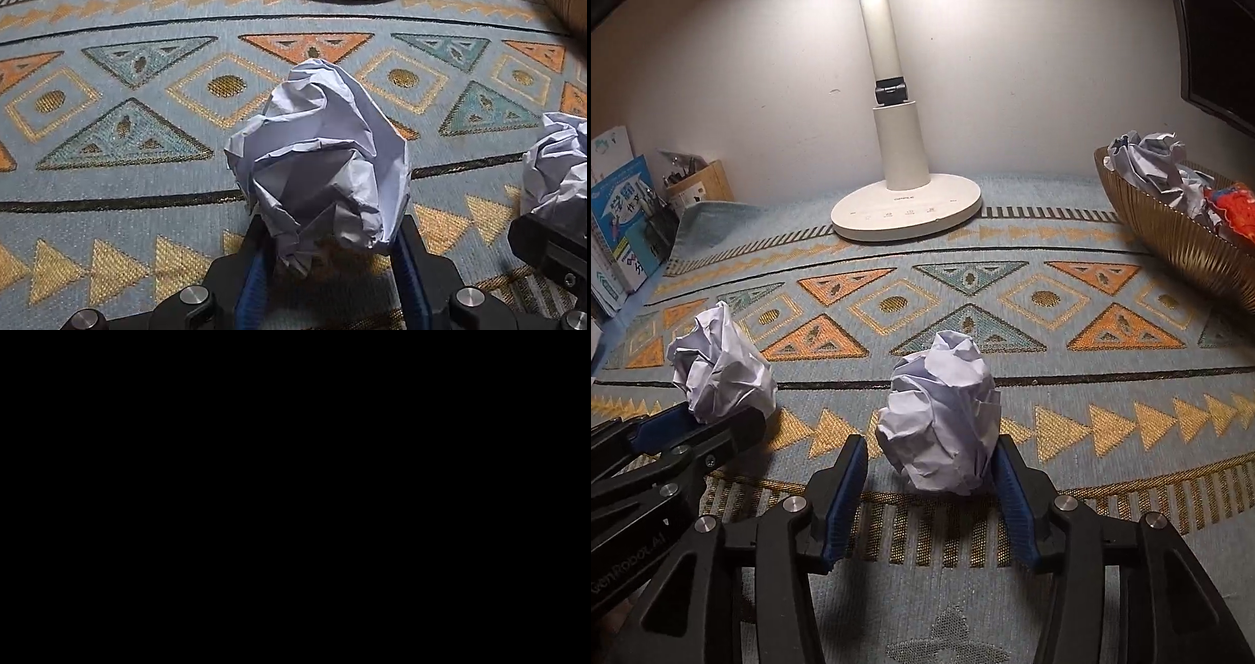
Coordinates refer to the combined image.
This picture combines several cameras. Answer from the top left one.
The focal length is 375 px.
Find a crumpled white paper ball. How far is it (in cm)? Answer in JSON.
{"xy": [322, 161], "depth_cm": 9.6}
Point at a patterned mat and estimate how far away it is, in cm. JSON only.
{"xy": [91, 100], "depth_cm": 16.4}
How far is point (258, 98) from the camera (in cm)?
18.4
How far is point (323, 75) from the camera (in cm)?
10.8
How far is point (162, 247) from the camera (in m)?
0.125
